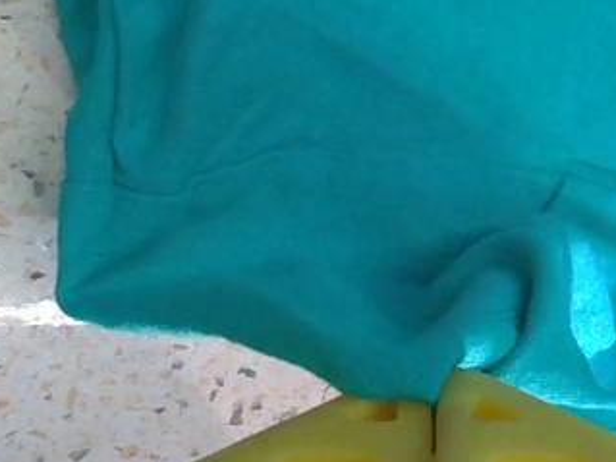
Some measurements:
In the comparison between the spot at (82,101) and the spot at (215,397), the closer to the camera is the spot at (82,101).
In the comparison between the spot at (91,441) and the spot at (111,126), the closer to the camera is the spot at (111,126).
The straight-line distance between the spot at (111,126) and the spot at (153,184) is 1.3 cm.
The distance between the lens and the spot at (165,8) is 14.0 cm.
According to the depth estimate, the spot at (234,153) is 15.1 cm from the camera.
